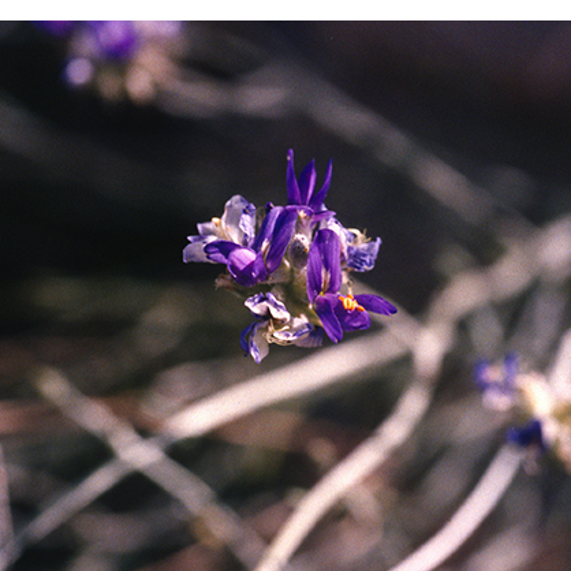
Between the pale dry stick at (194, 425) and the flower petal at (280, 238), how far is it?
0.04 m
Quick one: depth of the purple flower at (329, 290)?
0.07 m
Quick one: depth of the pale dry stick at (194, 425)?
0.09 m
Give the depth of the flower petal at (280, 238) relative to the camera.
0.07 m
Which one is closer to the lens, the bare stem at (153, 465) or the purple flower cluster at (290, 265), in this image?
the purple flower cluster
